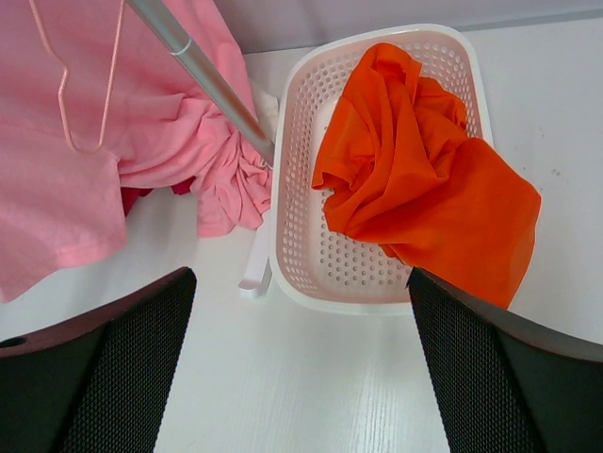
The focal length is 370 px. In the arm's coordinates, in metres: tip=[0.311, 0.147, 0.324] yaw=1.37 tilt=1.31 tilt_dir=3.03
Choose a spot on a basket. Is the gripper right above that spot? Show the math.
Basket: at (279, 226)
Where the gripper would land: (394, 345)
Gap right in the picture ~ -0.110 m
Gap up in the picture ~ 0.129 m
Picture right, in the arm's axes = (cos(yaw), sin(yaw)) = (cos(1.37), sin(1.37)) = (0.199, 0.980)
Picture up, in the arm's axes = (-sin(yaw), cos(yaw)) = (-0.980, 0.199)
Move = gap right * picture right + gap up * picture up = -0.110 * (0.199, 0.980) + 0.129 * (-0.980, 0.199) = (-0.148, -0.082) m
New position = tip + move = (0.311, 0.147) + (-0.148, -0.082) = (0.163, 0.065) m
Distance to move = sqrt((-0.148)**2 + (-0.082)**2) = 0.169 m
Lined up (within 0.02 m)? 0.169 >= 0.02, so no
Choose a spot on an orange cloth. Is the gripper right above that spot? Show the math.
Orange cloth: at (415, 179)
Where the gripper would land: (394, 345)
Gap right in the picture ~ 0.048 m
Gap up in the picture ~ 0.150 m
Picture right, in the arm's axes = (cos(yaw), sin(yaw)) = (cos(1.37), sin(1.37)) = (0.199, 0.980)
Picture up, in the arm's axes = (-sin(yaw), cos(yaw)) = (-0.980, 0.199)
Move = gap right * picture right + gap up * picture up = 0.048 * (0.199, 0.980) + 0.150 * (-0.980, 0.199) = (-0.137, 0.077) m
New position = tip + move = (0.311, 0.147) + (-0.137, 0.077) = (0.174, 0.224) m
Distance to move = sqrt((-0.137)**2 + 0.077**2) = 0.157 m
Lined up (within 0.02 m)? 0.157 >= 0.02, so no
